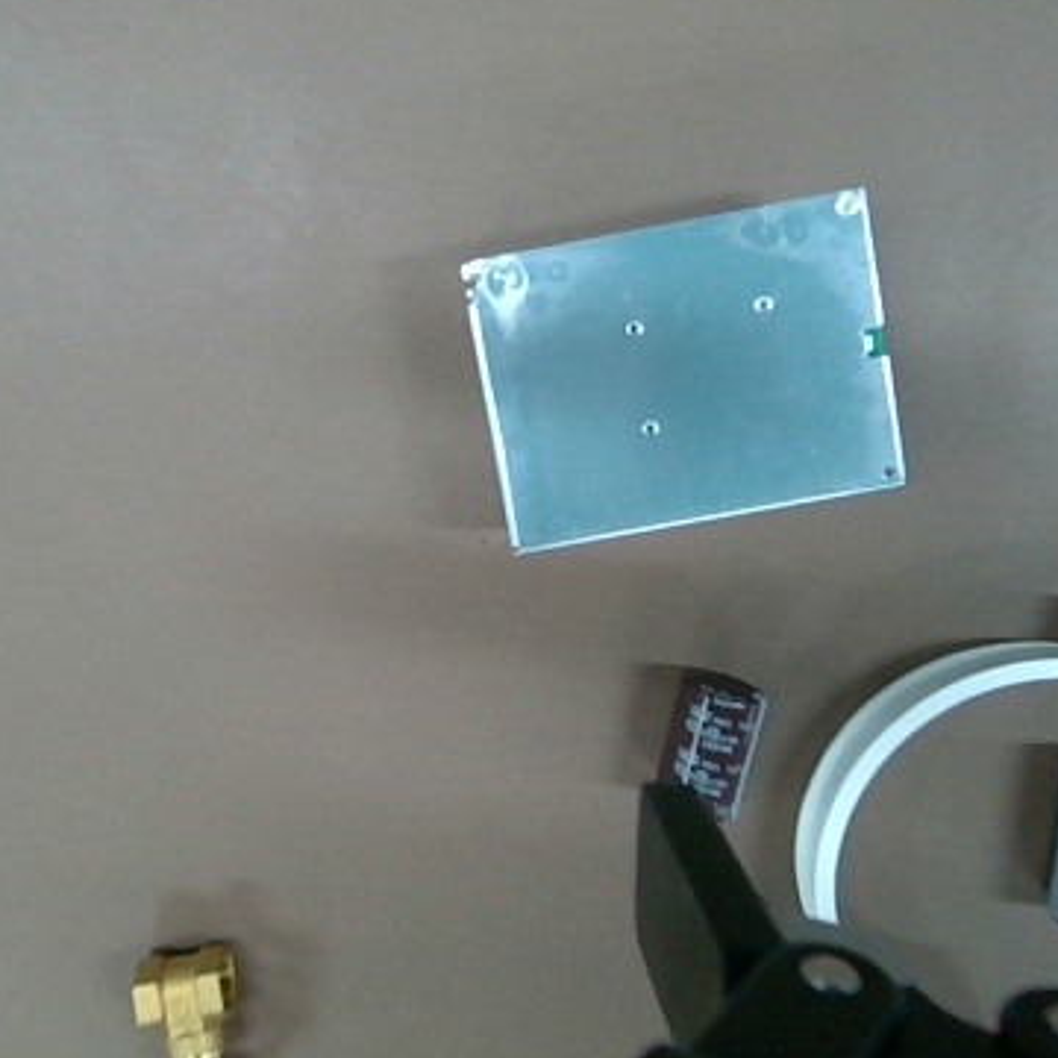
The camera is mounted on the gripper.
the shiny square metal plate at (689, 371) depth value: 369 mm
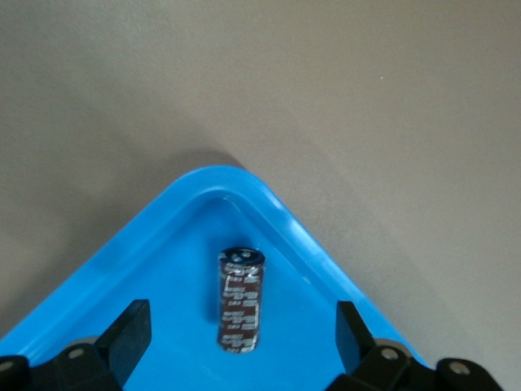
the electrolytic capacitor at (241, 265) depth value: 187 mm
